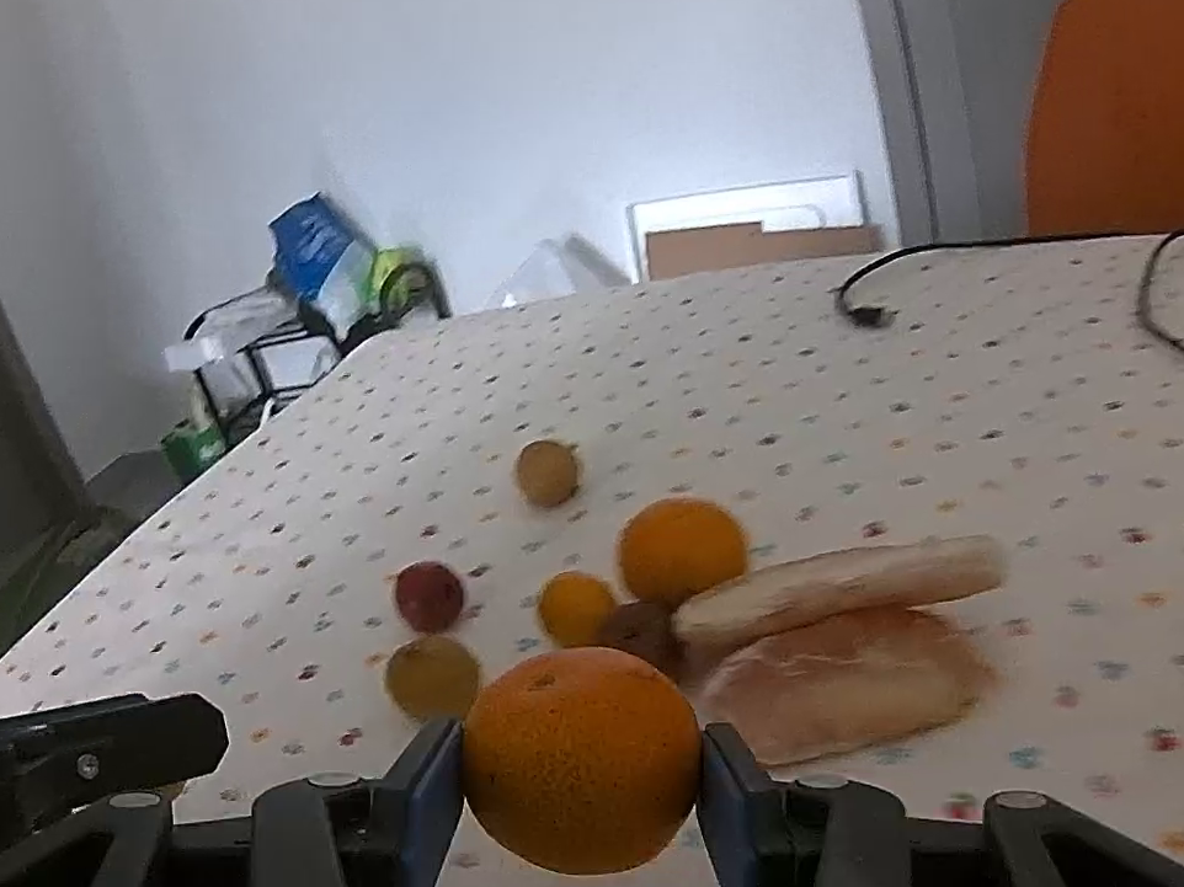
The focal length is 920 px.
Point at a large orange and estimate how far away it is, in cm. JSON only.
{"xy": [582, 748], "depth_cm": 11.6}
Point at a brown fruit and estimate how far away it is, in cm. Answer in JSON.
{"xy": [432, 676], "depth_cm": 25.6}
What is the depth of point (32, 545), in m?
2.391
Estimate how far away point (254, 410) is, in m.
2.118
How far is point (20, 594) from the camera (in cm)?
218.5
